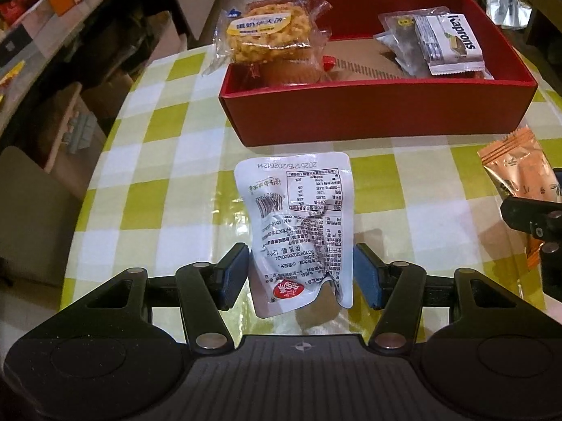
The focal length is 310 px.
Which way in the image should the flat white foil pouch be dragged so it ends up nearer the white wafer pack, right or left?
Answer:
Right.
A horizontal scan of the image sees the flat white foil pouch before the white wafer pack. At which edge, left or right, does the scan finish?
Answer:
Right.
In normalised coordinates running from -1 at the right edge to +1 at the left edge, is the rectangular red cardboard box at <377, 110>'s horizontal coordinate positive or negative?
Answer:
Negative.
Stretching a string straight from the camera to each, which of the flat white foil pouch or the white wafer pack needs less string?
Answer:
The flat white foil pouch.
If the flat white foil pouch and the white wafer pack were lined up directly in front of the lens without changing how far each is from it, which would be at least partly hidden, the white wafer pack or the flat white foil pouch?
Answer:
The white wafer pack.
